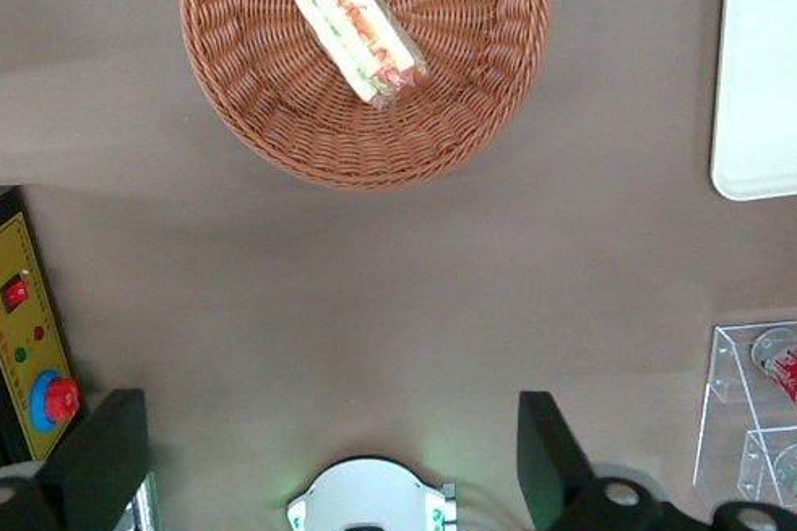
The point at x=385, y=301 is 0 centimeters above the table.
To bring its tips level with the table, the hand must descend 44 centimeters.
